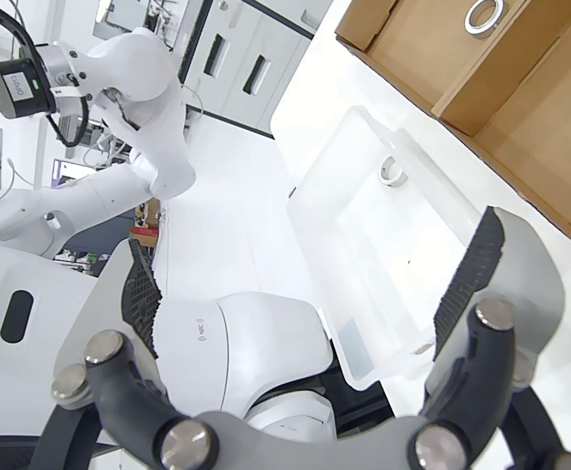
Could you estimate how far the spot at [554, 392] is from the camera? 10.5 inches
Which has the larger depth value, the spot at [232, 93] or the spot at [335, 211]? the spot at [232, 93]
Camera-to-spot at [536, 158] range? 12.0 inches
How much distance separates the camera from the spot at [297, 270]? 86.5 inches
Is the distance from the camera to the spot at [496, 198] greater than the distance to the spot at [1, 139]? no
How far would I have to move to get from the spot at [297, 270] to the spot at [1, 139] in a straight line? 233.0 inches
